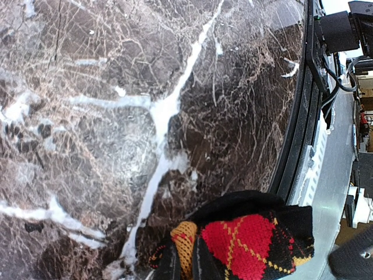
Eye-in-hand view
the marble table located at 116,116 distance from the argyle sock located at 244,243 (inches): 3.2
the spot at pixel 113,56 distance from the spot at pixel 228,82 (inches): 2.9
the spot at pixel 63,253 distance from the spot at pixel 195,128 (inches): 3.5
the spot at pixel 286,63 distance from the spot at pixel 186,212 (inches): 6.6
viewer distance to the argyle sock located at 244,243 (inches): 3.2
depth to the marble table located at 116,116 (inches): 3.2
